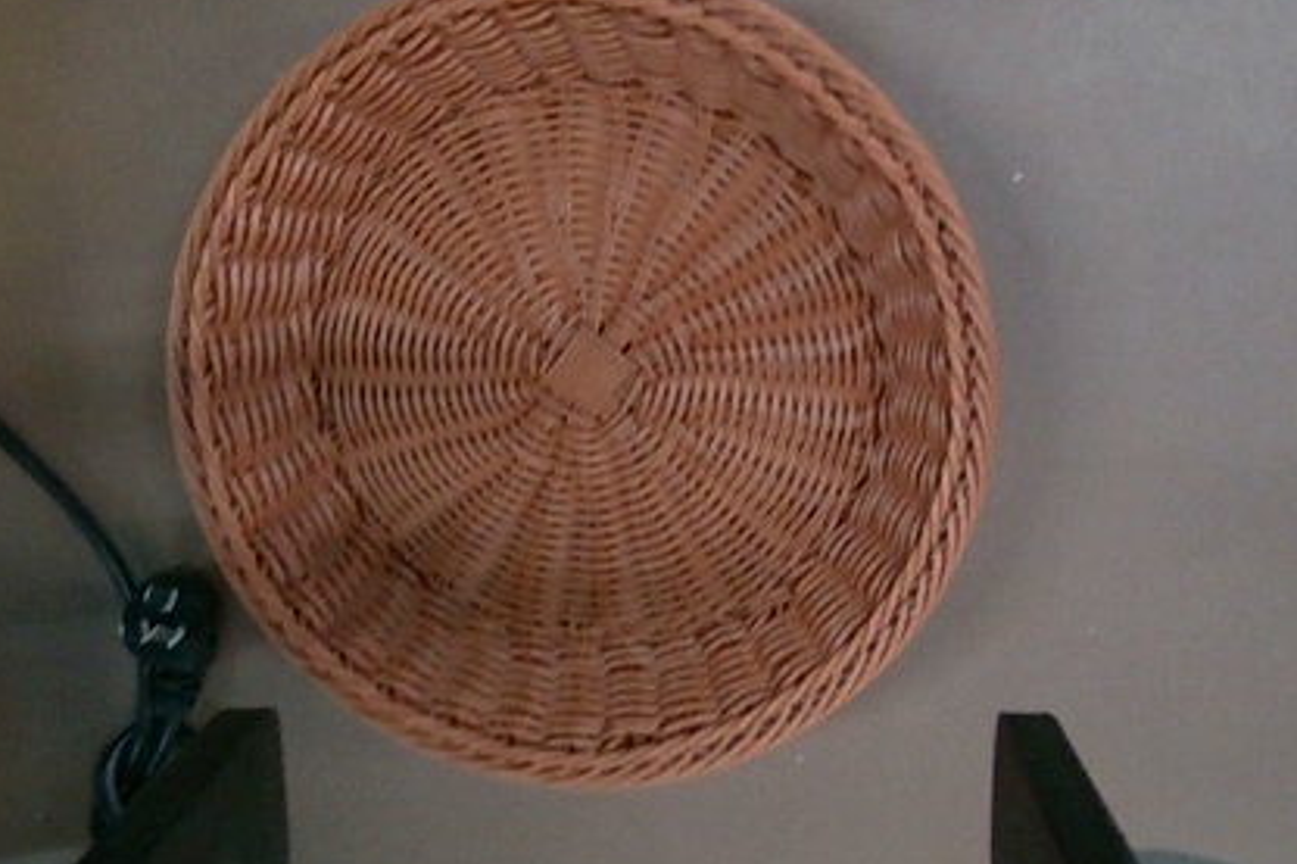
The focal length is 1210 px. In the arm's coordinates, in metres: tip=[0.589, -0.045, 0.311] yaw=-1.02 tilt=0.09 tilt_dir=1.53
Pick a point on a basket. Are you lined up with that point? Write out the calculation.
Basket: at (581, 329)
Where the gripper would land: (763, 393)
Offset right in the picture ~ -0.069 m
Offset up in the picture ~ 0.026 m
Picture right, in the arm's axes = (cos(yaw), sin(yaw)) = (cos(-1.02), sin(-1.02)) = (0.523, -0.852)
Picture up, in the arm's axes = (-sin(yaw), cos(yaw)) = (0.852, 0.523)
Move = offset right * picture right + offset up * picture up = -0.069 * (0.523, -0.852) + 0.026 * (0.852, 0.523) = (-0.014, 0.072) m
Target = tip + move = (0.589, -0.045) + (-0.014, 0.072) = (0.575, 0.027) m
Length of the move = sqrt((-0.014)**2 + 0.072**2) = 0.073 m
Lined up (within 0.02 m)? 0.073 >= 0.02, so no
